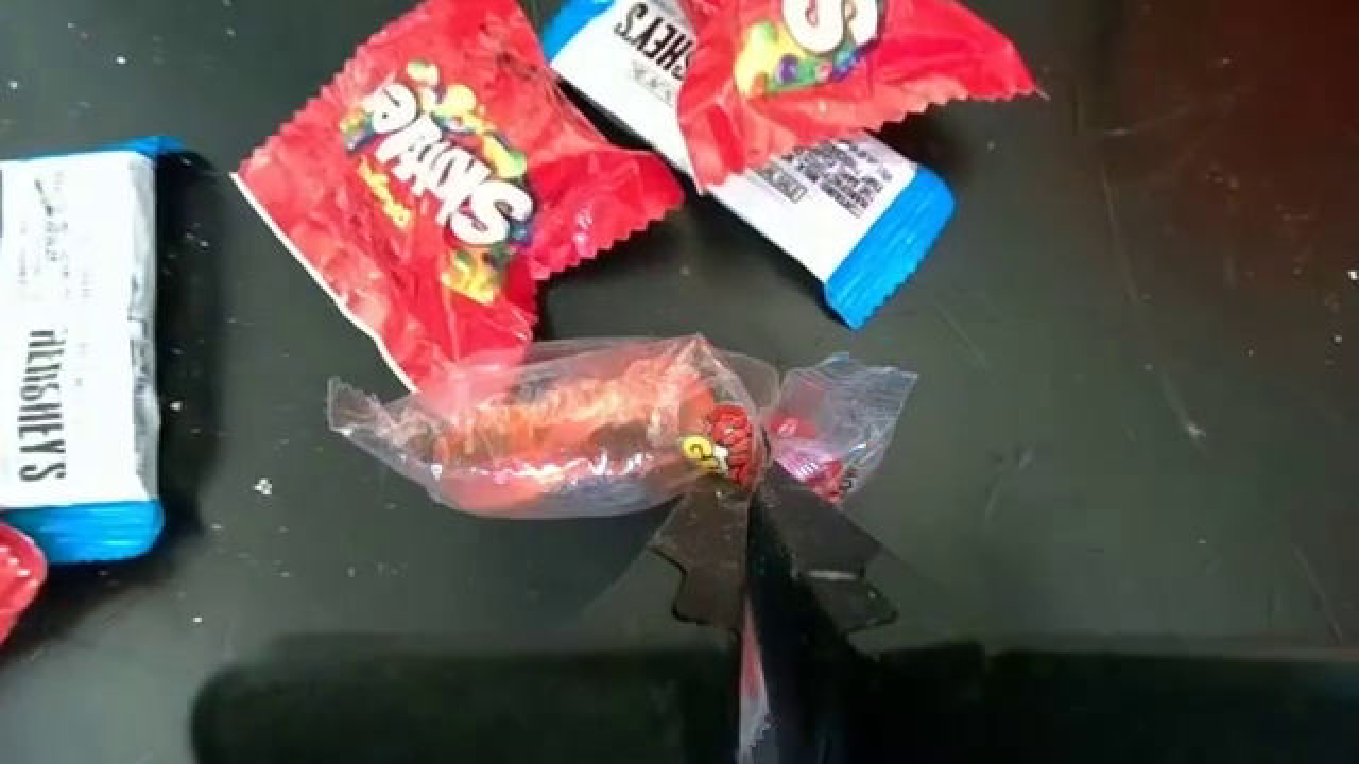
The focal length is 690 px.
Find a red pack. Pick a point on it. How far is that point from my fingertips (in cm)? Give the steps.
Where the fingertips would meet: pixel (745, 496), depth ~ 10.9 cm
Red pack: pixel (440, 187), depth ~ 13.0 cm
Forward = object depth - fingertip depth = 13.0 - 10.9 = 2.1 cm
Right of the fingertips ~ -5.5 cm
Down from the fingertips ~ -5.4 cm
Straight-line distance = sqrt(forward**2 + right**2 + down**2) = sqrt(2.1**2 + (-5.5)**2 + (-5.4)**2) = 8.0 cm
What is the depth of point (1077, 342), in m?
0.13
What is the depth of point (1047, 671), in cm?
3.5
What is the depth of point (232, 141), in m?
0.15
